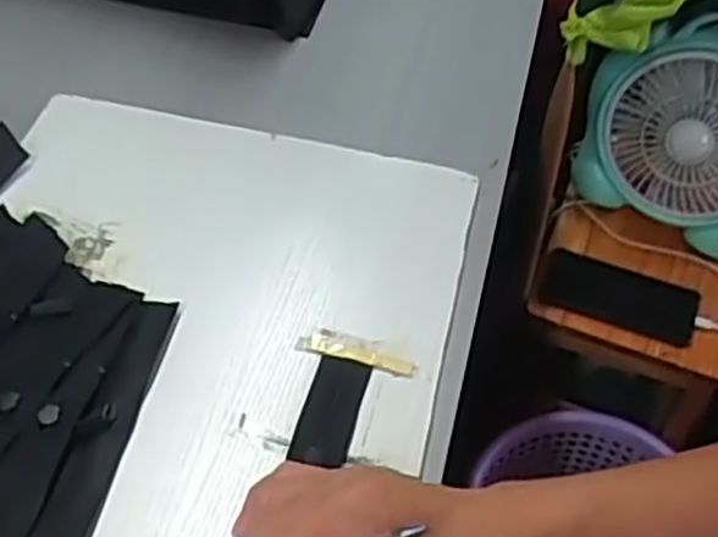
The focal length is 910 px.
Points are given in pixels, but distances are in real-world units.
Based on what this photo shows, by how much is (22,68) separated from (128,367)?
0.42 meters

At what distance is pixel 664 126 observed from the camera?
0.98 meters

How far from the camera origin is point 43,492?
0.46 meters

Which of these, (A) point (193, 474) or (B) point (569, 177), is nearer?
(A) point (193, 474)

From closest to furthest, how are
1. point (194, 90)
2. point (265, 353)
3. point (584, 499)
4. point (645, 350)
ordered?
point (584, 499) → point (265, 353) → point (194, 90) → point (645, 350)

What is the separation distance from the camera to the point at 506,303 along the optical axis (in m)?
1.03

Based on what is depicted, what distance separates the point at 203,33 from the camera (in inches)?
31.03

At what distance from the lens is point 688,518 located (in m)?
0.46

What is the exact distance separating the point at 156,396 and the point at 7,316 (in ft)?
0.31

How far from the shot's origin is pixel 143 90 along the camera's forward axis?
85.1cm

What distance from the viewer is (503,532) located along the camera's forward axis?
42.5 cm

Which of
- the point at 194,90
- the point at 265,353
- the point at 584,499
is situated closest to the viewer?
the point at 584,499

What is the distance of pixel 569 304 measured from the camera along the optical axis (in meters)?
0.99

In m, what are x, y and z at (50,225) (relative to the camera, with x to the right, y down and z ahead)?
(-0.193, -0.027, 0.577)

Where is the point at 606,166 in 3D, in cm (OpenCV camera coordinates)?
(28.6, -11.7, 107.0)

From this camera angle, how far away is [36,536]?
0.45 metres

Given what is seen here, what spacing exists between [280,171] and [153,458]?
0.24 meters

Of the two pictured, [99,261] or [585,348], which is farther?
[585,348]

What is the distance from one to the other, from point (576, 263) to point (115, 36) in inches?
21.25

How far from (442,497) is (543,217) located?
1.903 feet

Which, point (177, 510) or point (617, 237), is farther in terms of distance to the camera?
point (617, 237)

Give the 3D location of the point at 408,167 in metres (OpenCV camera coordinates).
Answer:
(0.034, -0.070, 0.646)

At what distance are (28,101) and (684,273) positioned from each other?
2.297 feet
